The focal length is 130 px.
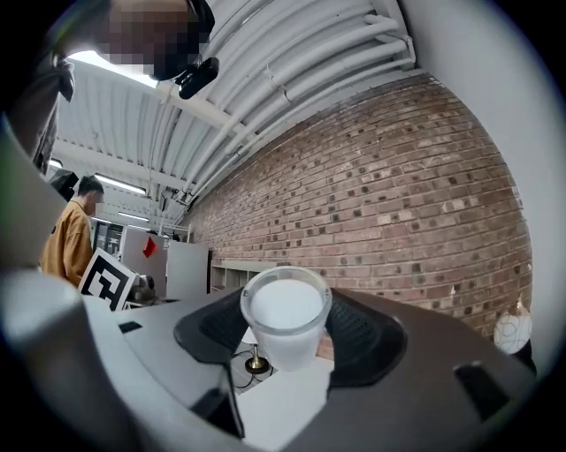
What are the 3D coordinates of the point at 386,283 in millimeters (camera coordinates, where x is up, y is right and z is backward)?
(-260, 443, -484)

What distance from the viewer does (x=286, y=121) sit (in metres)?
1.05

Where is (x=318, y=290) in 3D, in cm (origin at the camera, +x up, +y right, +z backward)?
(-4.5, 2.2, -8.4)

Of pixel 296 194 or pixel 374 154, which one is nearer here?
pixel 374 154

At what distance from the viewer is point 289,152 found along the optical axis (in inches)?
41.22

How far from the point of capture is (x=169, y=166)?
1.89m

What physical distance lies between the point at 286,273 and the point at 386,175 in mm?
748

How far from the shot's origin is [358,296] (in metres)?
0.07

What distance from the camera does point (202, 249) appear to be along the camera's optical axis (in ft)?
4.91

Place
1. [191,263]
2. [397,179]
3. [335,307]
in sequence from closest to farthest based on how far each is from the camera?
[335,307] → [397,179] → [191,263]

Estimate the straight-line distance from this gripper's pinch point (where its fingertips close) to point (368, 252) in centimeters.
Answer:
60.9

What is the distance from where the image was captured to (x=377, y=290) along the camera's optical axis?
19.75 inches

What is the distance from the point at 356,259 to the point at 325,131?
905mm

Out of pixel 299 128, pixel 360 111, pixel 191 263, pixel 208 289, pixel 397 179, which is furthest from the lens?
pixel 208 289

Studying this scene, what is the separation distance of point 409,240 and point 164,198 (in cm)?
395.5

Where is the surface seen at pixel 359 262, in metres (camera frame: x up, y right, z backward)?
(-0.179, 0.352, -0.581)

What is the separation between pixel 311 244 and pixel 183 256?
56.69 inches

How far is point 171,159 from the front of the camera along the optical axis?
173.1 cm

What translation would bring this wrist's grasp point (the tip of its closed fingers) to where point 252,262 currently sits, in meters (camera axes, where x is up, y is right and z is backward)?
(-0.234, -0.246, -0.879)

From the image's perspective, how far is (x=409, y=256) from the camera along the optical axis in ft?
1.47

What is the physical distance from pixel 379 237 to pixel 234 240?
1.22 meters

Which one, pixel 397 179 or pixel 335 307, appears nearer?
pixel 335 307

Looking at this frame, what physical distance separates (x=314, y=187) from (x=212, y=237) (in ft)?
5.02

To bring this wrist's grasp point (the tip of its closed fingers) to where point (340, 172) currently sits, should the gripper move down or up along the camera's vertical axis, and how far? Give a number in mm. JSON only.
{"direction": "up", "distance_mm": 364}

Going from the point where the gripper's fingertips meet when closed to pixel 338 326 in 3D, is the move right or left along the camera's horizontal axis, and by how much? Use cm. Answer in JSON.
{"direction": "right", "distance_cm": 4.3}

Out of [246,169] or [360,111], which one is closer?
[360,111]

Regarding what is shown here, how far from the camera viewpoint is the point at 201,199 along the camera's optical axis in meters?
2.51
